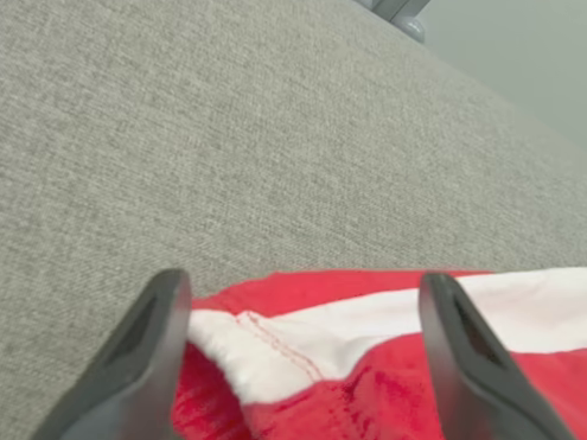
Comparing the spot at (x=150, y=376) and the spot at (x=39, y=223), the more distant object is the spot at (x=39, y=223).
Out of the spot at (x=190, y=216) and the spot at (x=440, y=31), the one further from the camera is the spot at (x=440, y=31).
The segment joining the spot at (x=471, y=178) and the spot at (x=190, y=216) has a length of 0.14 meters.
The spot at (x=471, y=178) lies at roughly 0.24 meters from the camera.
